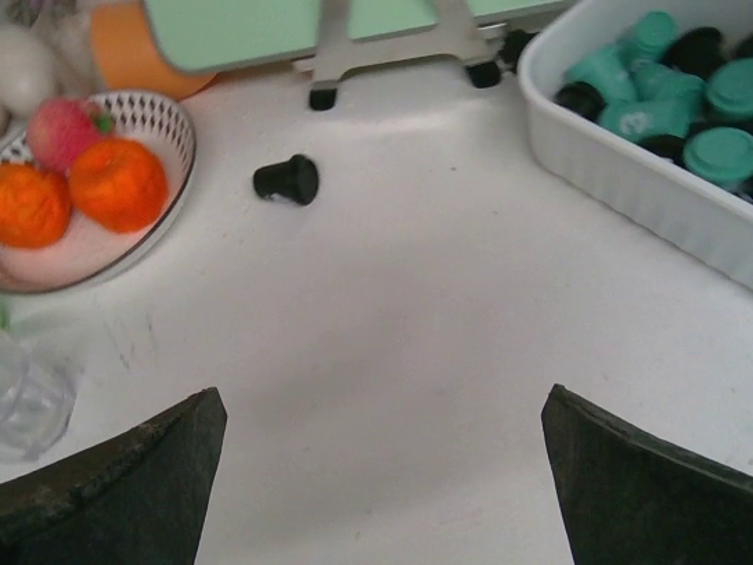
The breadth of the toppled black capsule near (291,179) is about 3 cm.
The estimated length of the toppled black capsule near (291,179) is 5 cm.
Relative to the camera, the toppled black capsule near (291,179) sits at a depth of 38 cm.
